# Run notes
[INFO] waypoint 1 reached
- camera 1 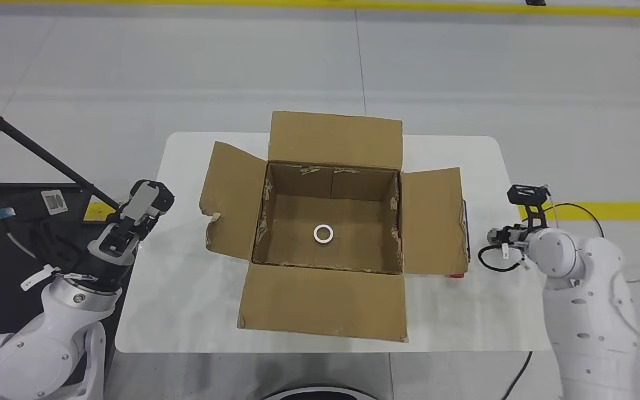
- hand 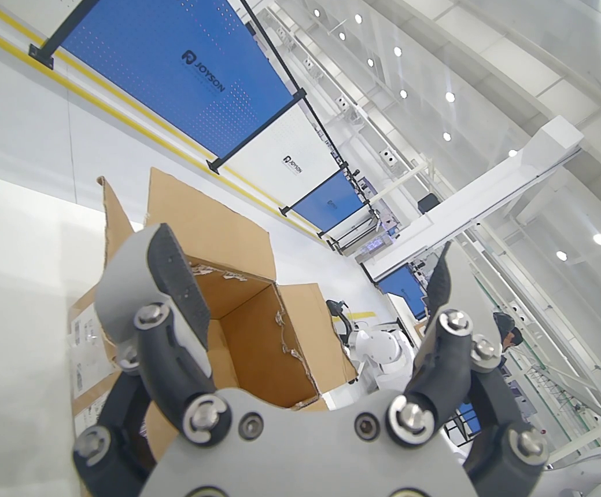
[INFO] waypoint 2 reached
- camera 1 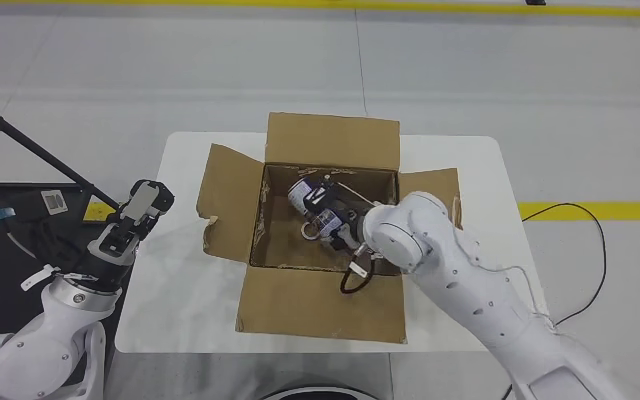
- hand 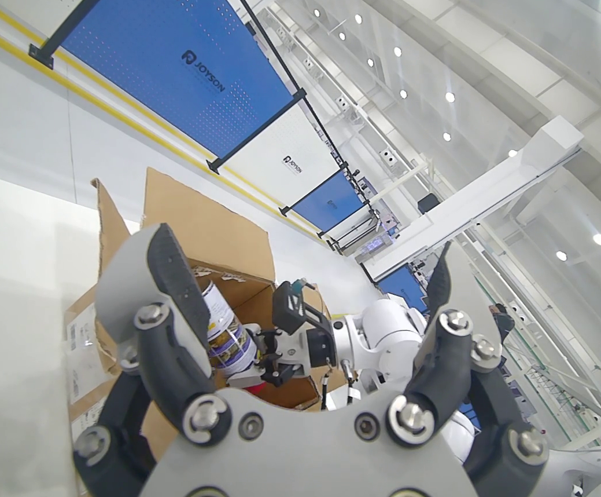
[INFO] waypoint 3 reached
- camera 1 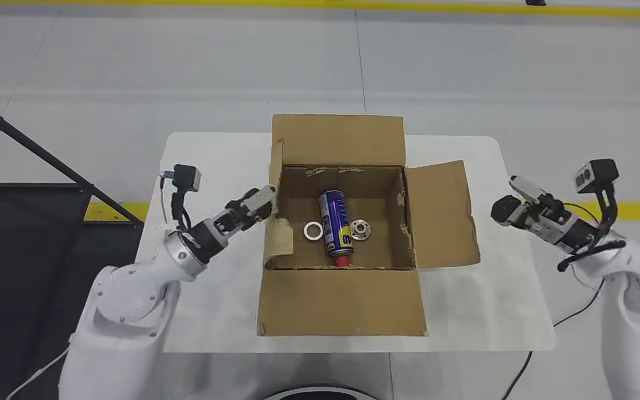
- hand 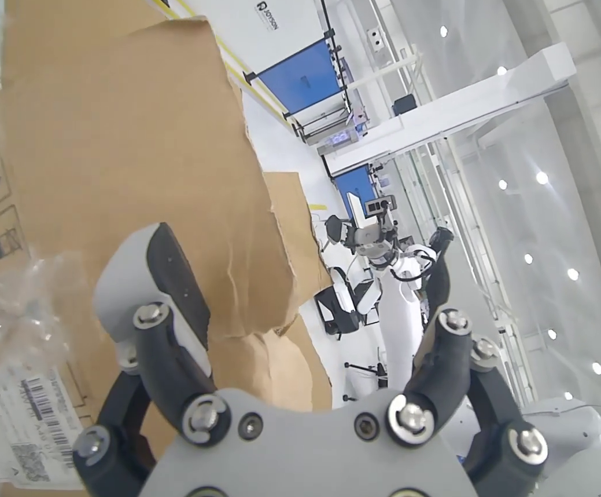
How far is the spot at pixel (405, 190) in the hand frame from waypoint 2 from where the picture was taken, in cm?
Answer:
Roughly 756.3 cm
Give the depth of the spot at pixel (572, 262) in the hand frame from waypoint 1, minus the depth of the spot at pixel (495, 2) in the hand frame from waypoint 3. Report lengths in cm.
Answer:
113.4 cm
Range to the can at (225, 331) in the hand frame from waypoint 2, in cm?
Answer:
Roughly 38.2 cm
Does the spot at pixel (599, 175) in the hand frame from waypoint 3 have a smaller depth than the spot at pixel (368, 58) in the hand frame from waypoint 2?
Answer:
Yes
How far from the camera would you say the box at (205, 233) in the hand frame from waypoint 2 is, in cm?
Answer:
Roughly 44.7 cm
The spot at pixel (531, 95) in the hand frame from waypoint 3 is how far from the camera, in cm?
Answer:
Roughly 494.6 cm
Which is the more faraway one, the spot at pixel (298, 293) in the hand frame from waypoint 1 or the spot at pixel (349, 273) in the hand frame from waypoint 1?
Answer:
The spot at pixel (349, 273) in the hand frame from waypoint 1
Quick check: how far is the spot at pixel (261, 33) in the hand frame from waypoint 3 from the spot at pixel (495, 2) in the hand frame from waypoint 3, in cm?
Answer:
Roughly 641.4 cm
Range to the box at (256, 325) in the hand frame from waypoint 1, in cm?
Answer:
Roughly 58.4 cm
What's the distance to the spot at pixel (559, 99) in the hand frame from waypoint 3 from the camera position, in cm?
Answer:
Roughly 517.7 cm
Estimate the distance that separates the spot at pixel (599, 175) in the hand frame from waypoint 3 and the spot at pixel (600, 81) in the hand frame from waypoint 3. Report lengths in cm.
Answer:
Roughly 184.4 cm
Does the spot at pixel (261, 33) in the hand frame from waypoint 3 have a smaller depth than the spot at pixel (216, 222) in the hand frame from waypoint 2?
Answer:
No
